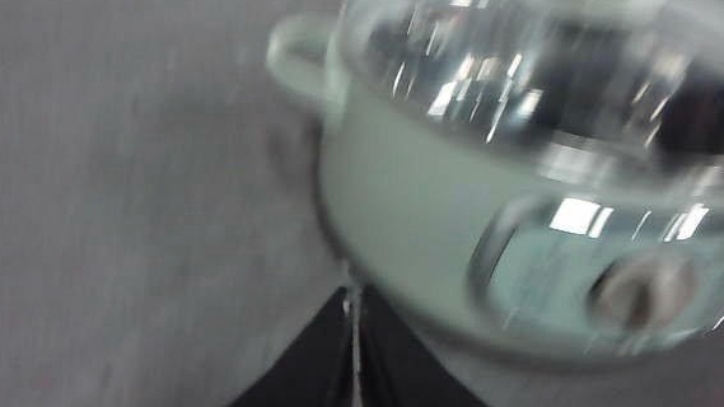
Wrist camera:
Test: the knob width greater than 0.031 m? yes
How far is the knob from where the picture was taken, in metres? roughly 0.223 m
